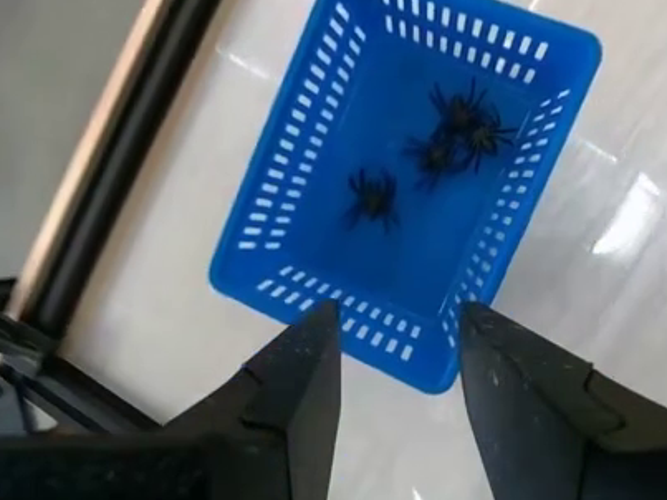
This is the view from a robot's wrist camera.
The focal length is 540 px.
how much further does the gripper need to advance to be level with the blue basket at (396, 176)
0.165 meters

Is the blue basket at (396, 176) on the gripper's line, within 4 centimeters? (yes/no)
Yes

